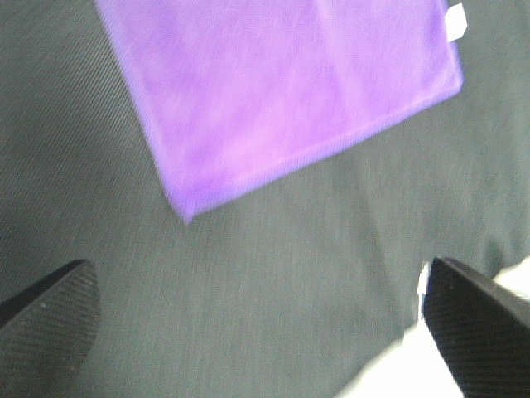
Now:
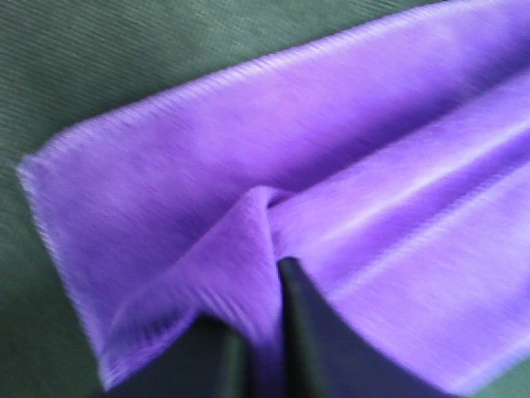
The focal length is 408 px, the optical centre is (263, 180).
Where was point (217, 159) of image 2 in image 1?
out of view
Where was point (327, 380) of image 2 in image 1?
on the gripper
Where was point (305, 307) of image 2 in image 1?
on the gripper
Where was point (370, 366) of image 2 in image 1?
on the gripper
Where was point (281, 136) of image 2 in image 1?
out of view
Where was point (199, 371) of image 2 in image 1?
on the gripper
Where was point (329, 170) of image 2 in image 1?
out of view
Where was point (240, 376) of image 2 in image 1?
on the gripper
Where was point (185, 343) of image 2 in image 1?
on the gripper
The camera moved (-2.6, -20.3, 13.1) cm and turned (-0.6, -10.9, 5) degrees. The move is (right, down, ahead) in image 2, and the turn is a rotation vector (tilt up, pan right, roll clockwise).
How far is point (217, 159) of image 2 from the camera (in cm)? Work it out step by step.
In image 1: out of view, so can't triangulate
Depth by eye ≈ 12.1 cm
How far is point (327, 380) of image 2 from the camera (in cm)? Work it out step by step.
In image 1: it moves with the camera, so can't triangulate
Depth by eye ≈ 6.3 cm
